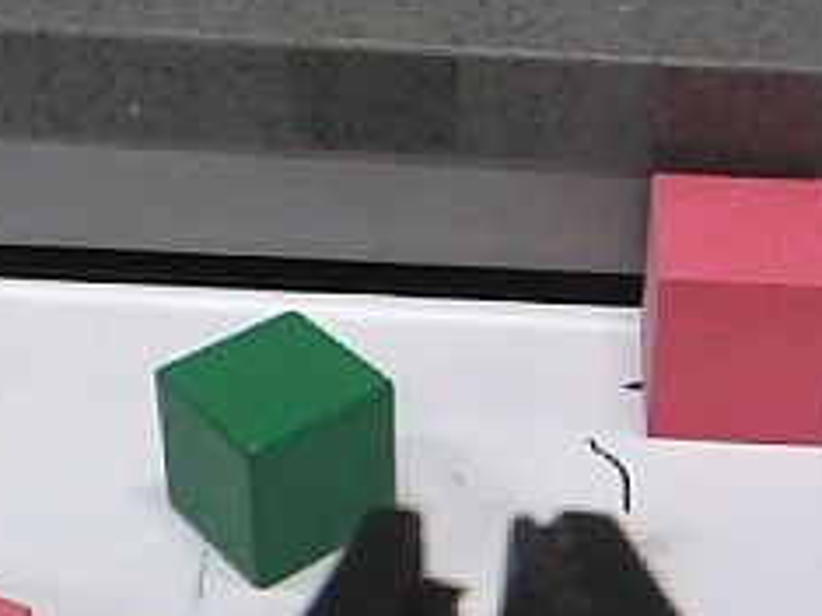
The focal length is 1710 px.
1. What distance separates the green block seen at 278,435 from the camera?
By my estimate, the green block seen at 278,435 is 44.7 cm from the camera.
